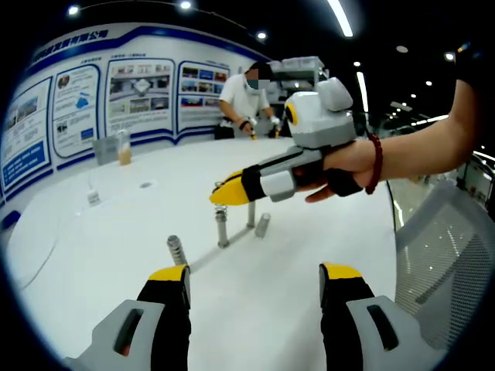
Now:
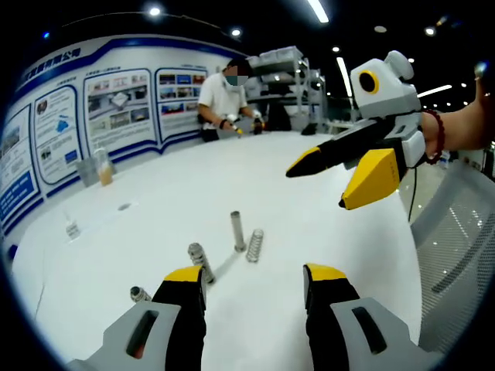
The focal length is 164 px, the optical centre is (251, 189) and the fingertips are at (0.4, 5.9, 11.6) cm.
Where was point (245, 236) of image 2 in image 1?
[256, 217]
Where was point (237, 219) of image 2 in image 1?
[252, 203]
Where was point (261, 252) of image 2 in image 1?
[267, 231]
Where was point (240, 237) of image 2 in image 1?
[252, 217]
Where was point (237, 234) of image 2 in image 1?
[250, 214]
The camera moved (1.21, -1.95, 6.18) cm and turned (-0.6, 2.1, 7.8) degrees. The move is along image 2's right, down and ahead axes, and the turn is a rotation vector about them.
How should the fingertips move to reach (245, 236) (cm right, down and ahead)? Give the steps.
Match in image 1: (256, 217)
Lens distortion: small
Corrected for the turn = (256, 217) rotated by (0.6, -2.1, -7.8) degrees = (254, 215)
Shift in y = 215 − 236 = -21 px
Pixels from centre = 215 − 189 = 26 px
Depth = (focal length × move down − pixels from centre × move ahead) ÷ shift = (164 × (-1.95) − 26 × 6.18) ÷ (-21) = (-319.8 − 160.68) ÷ (-21) = -480.48 ÷ (-21) = 22.9 cm
Right of the camera ≈ -0.9 cm
Down from the camera ≈ 6.7 cm
From the fingertips = (right, down, depth) − fingertips = (-0.9, 6.7, 22.9) − (0.4, 5.9, 11.6) = (-1.3, 0.8, 11.3) cm
Is that point where the fingertips would close? no
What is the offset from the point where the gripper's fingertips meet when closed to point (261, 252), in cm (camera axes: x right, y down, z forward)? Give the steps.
Match in image 1: (267, 231)
Lens distortion: too large to triangulate
Depth ≈ 20.4 cm
Right of the camera ≈ 1.3 cm
Down from the camera ≈ 8.3 cm
From the fingertips = (right, down, depth) − fingertips = (1.3, 8.3, 20.4) − (0.4, 5.9, 11.6) = (0.9, 2.4, 8.8) cm
Is that point where the fingertips would close? no
